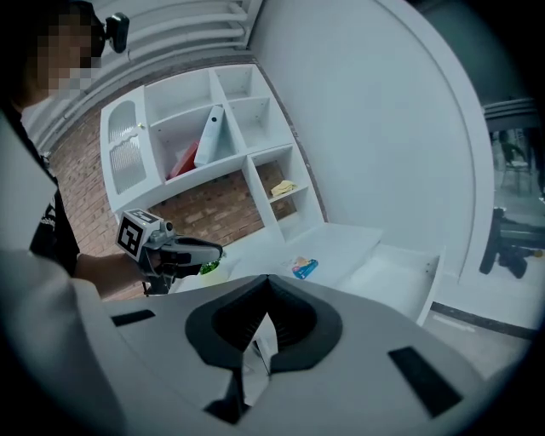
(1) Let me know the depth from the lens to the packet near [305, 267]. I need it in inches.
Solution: The packet near [305, 267] sits 16 inches from the camera.
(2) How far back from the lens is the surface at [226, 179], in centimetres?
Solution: Relative to the camera, the surface at [226, 179] sits at a depth of 84 centimetres.
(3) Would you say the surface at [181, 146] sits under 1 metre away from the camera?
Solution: yes
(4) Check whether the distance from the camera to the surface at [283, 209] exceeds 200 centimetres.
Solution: no
